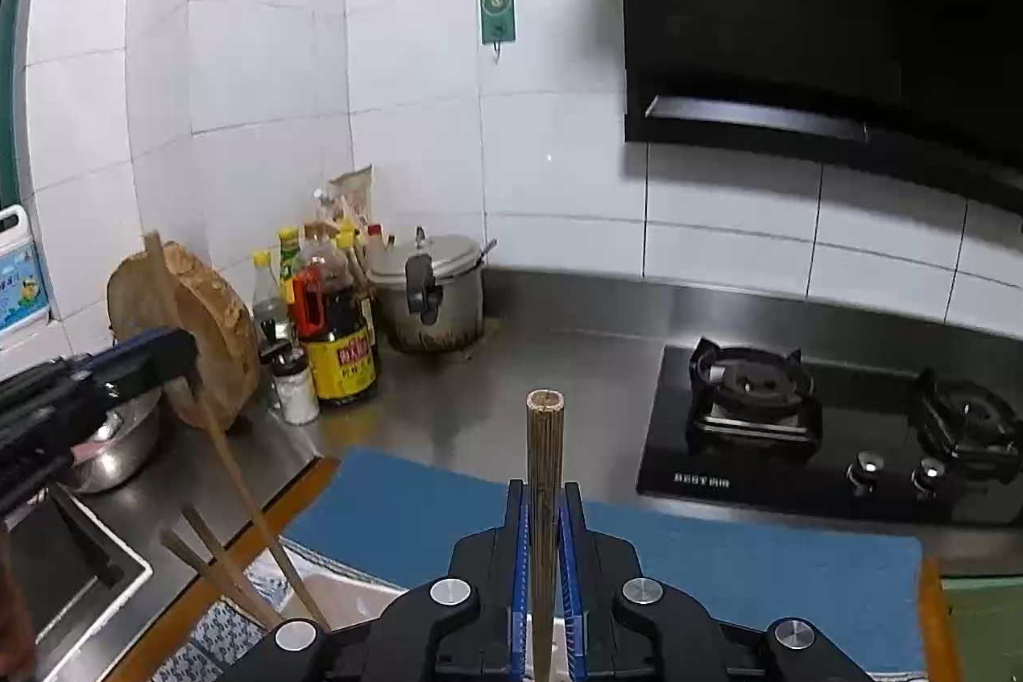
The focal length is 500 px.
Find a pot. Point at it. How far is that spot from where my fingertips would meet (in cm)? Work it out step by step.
Where the fingertips would meet: at (540, 509), depth ≈ 12.9 cm
Pot: at (428, 284), depth ≈ 76.3 cm
Ahead = object depth - fingertip depth = 76.3 - 12.9 = 63.4 cm
Right of the fingertips ≈ -17.2 cm
Down from the fingertips ≈ -17.5 cm
Distance = sqrt(ahead^2 + right^2 + down^2) = sqrt(63.4^2 + (-17.2)^2 + (-17.5)^2) = 68.0 cm
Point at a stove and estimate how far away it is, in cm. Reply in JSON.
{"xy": [746, 426], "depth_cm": 66.3}
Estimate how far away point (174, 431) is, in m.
0.692
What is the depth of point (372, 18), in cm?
84.1
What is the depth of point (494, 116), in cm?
88.0
